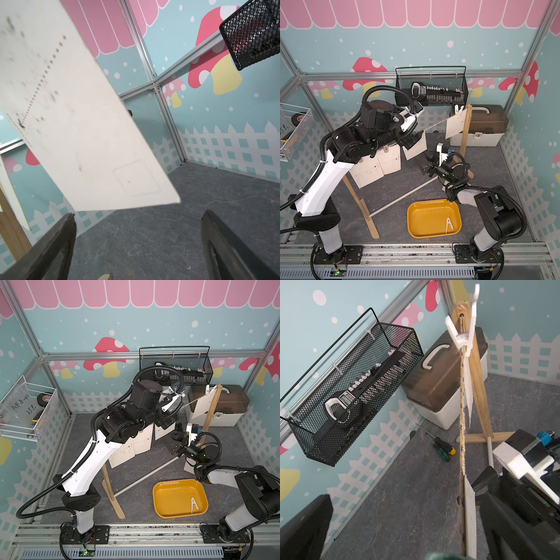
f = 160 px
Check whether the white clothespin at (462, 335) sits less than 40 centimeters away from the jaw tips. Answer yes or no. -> yes
